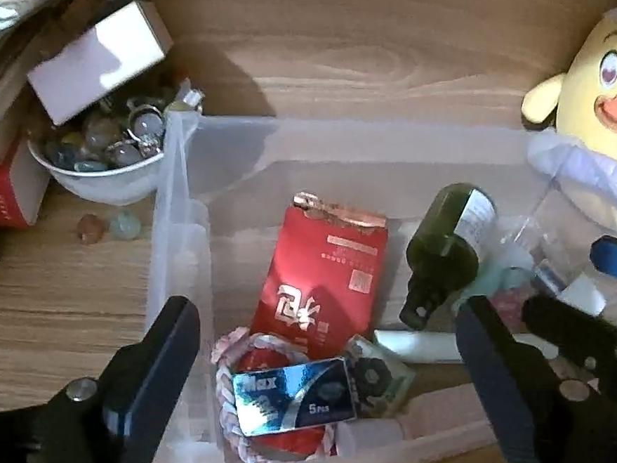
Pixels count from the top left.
[INFO] the dark green bottle_width (cm): 4.1
[INFO] spatial distance the dark green bottle at (446, 237) to the red packet at (323, 272) (cm): 6.6
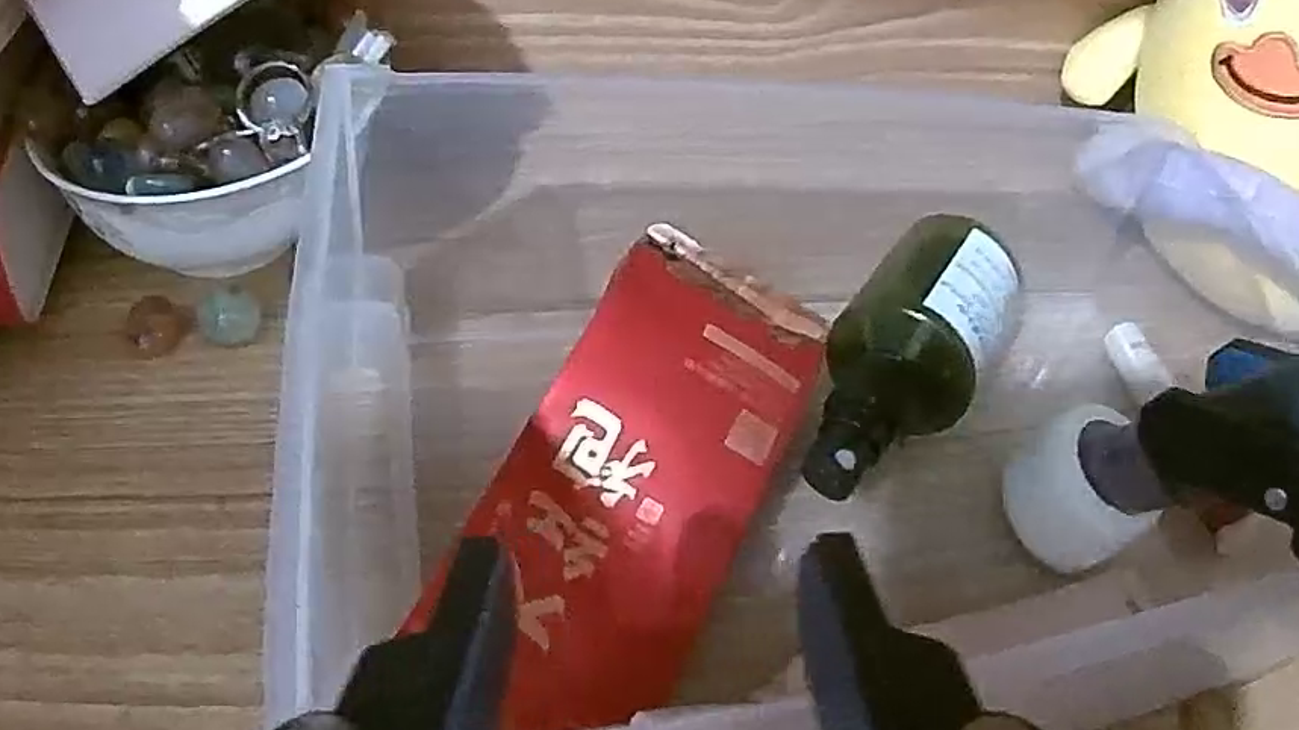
[INFO] the dark green spray bottle_width (cm): 4.1
[INFO] spatial distance the dark green spray bottle at (910, 335) to the red tea pouch at (632, 499) (cm): 8.0
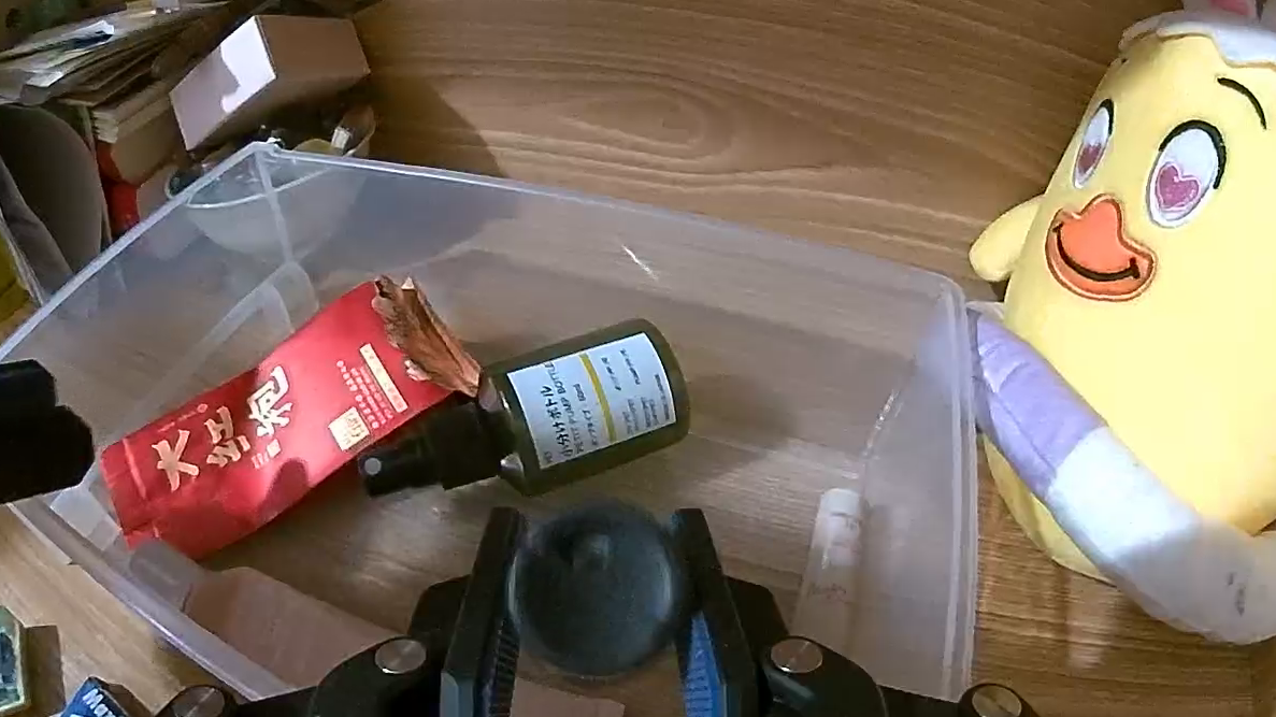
[INFO] spatial distance the small white tube at (836, 526) to the small round dark jar at (595, 589) (cm): 11.4
